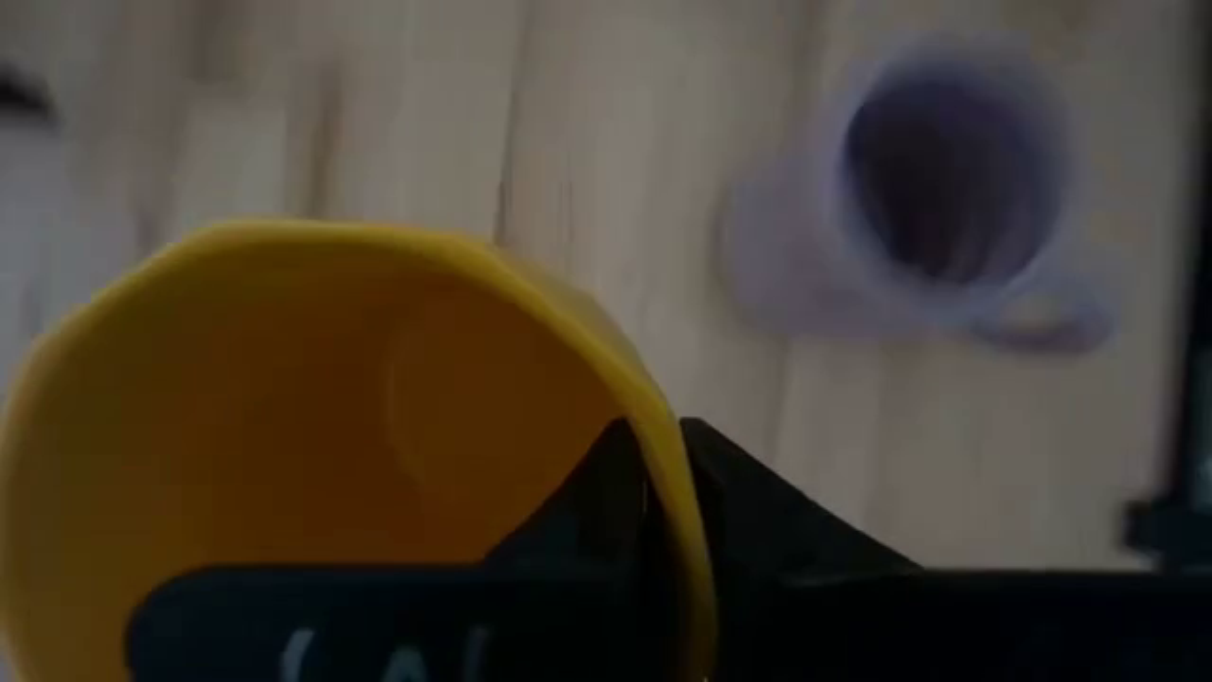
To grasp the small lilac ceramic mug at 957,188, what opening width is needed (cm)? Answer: 8.2 cm
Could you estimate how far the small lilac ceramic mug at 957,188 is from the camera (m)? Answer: 0.220 m
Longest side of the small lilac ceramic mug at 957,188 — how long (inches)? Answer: 5.0 in
